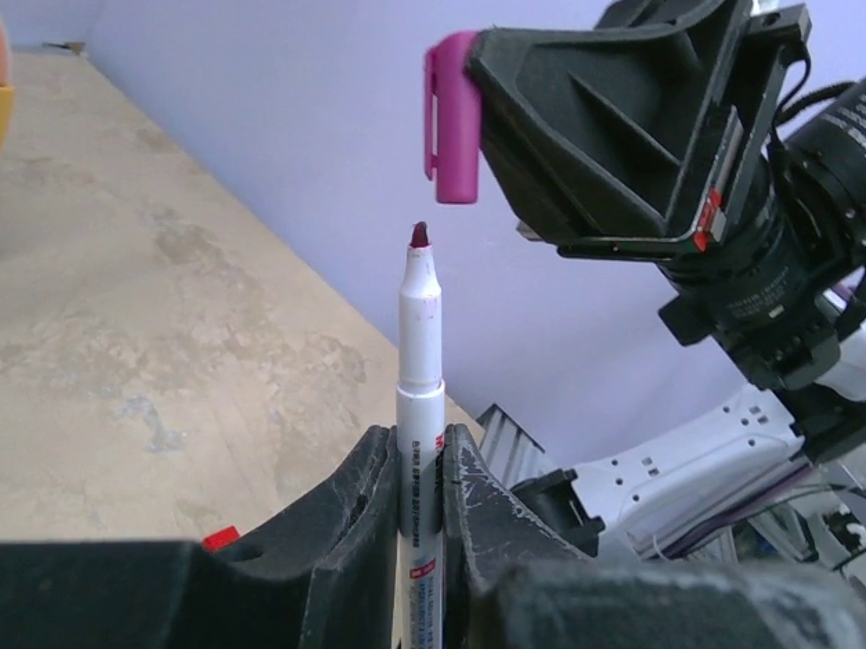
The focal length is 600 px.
(1) So how long's the magenta-capped pen at (x=455, y=123)? Reply in plain English.
Solution: The estimated length of the magenta-capped pen at (x=455, y=123) is 4.1 centimeters.
(2) Which one is closer up, the magenta-capped pen at (x=455, y=123) or the white-barrelled pen at (x=418, y=381)? Reply in plain English.
Solution: From the camera's viewpoint, the closer of the magenta-capped pen at (x=455, y=123) and the white-barrelled pen at (x=418, y=381) is the white-barrelled pen.
(3) How much jaw opening does the magenta-capped pen at (x=455, y=123) require? Reply in plain English.
Solution: A gripper closing on the magenta-capped pen at (x=455, y=123) needs an opening of about 1.5 centimeters.
